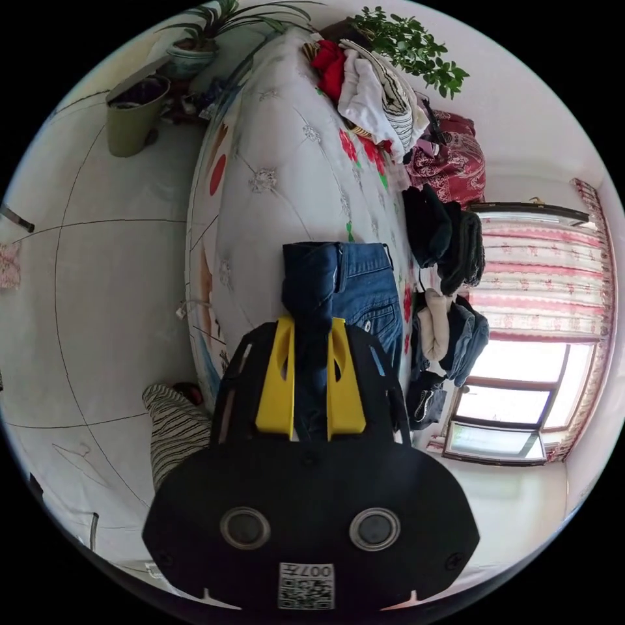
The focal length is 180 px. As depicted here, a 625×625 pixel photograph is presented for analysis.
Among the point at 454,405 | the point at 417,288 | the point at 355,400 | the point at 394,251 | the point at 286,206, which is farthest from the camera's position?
the point at 454,405

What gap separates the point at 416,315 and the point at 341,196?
61.9 cm

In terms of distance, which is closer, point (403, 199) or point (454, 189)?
point (403, 199)

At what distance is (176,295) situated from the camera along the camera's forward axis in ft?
2.15

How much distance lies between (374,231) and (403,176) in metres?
0.65

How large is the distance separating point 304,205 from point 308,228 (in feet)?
0.09

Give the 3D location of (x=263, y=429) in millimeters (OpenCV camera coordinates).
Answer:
(-20, 42, 60)

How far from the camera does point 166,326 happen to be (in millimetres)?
636

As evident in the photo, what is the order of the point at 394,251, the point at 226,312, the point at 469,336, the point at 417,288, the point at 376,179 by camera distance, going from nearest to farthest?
1. the point at 226,312
2. the point at 376,179
3. the point at 394,251
4. the point at 469,336
5. the point at 417,288

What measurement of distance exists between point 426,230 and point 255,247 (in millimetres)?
687

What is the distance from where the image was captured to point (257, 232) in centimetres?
17.1

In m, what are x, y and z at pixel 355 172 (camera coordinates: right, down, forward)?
(0.080, -0.284, 0.287)

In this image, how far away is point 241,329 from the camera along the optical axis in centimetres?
19.8

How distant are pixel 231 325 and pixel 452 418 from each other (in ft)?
8.74

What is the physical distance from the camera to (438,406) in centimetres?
74.2

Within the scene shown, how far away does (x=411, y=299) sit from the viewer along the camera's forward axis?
687mm

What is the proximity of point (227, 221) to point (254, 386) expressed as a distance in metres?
0.20

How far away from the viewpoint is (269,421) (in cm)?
6.2

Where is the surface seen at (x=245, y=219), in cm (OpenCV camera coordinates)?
(-7.6, -10.7, 17.5)

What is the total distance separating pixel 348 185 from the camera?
0.26 m

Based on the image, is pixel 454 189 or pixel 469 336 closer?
pixel 469 336

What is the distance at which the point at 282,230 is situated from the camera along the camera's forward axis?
0.17 meters
